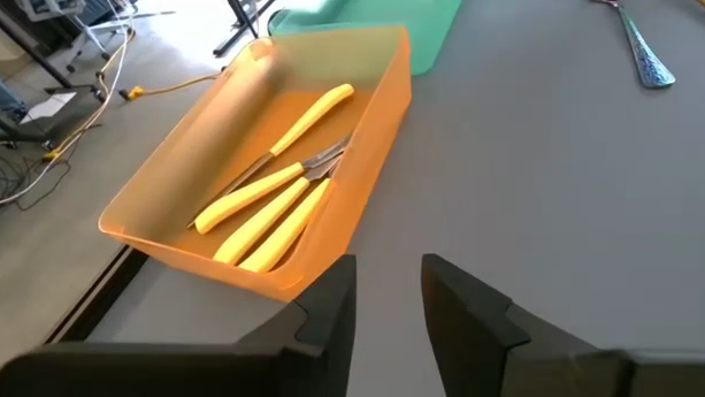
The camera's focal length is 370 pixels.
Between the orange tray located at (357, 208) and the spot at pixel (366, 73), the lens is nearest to the orange tray located at (357, 208).
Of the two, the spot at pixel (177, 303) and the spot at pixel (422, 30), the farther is the spot at pixel (422, 30).
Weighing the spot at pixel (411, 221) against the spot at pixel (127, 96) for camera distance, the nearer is the spot at pixel (411, 221).
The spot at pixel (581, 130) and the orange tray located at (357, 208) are 18.4 cm apart.
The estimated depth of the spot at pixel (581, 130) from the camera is 28.7 cm.
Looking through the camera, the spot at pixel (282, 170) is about 34.2 cm away.
